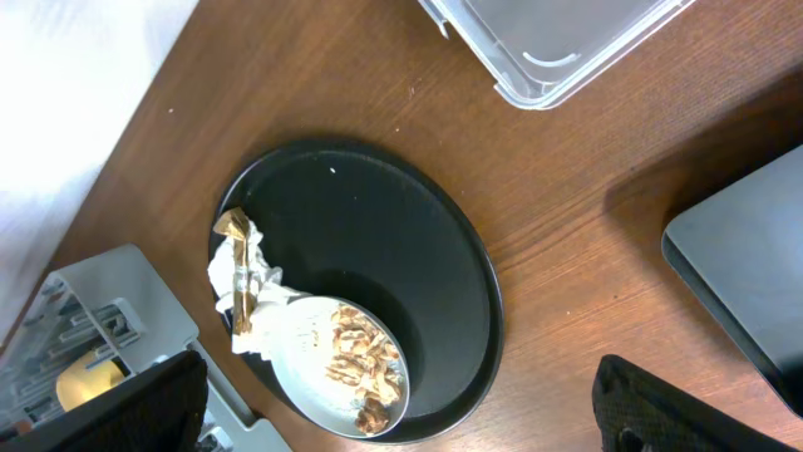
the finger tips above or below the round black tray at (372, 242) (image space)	below
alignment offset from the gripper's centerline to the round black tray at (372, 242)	left 2.9 cm and down 12.5 cm
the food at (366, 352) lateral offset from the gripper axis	left 3.7 cm
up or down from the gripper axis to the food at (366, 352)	down
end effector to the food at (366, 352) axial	28.6 cm
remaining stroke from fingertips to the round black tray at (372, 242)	31.2 cm
